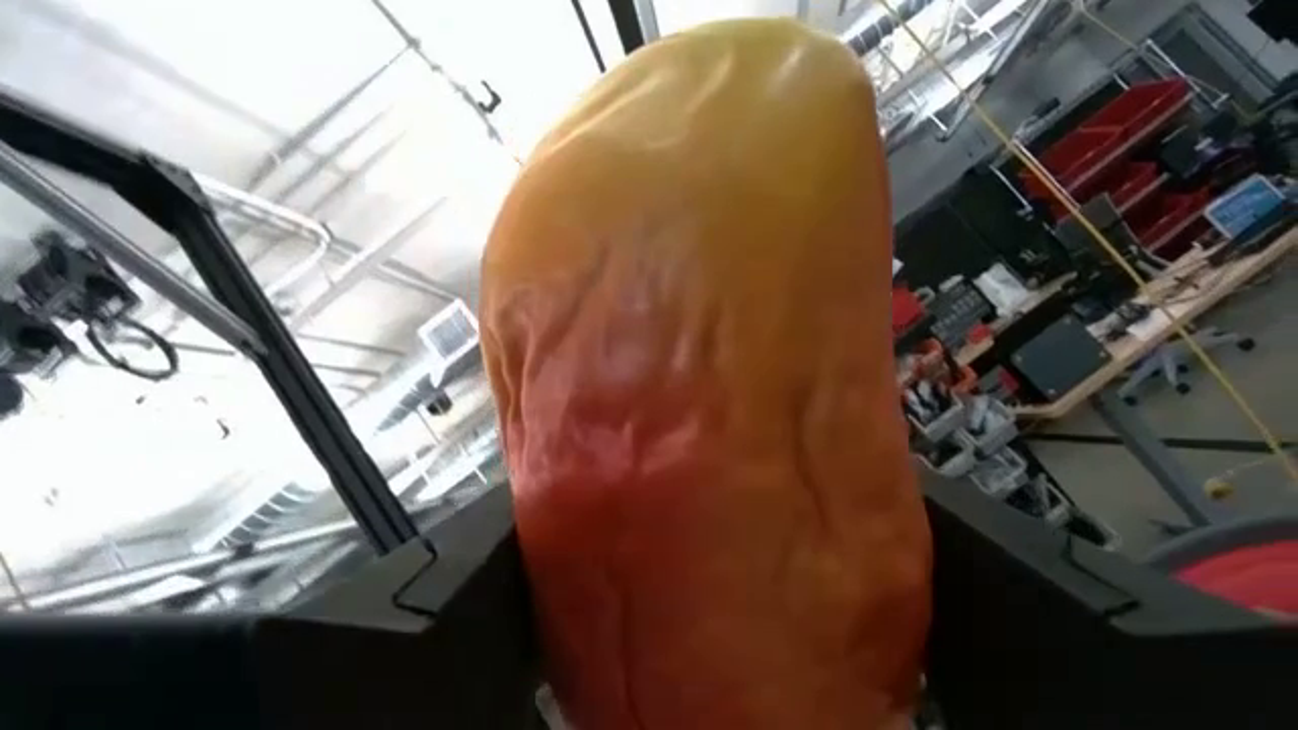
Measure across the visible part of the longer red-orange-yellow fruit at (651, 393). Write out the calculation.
True size ≈ 4.6 cm
Edges: (499, 411), (892, 365)
Size in the image = sqrt((892 - 499)^2 + (411 - 365)^2) = 396 px
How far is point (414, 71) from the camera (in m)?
2.90
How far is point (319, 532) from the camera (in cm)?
479.5
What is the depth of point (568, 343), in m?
0.07
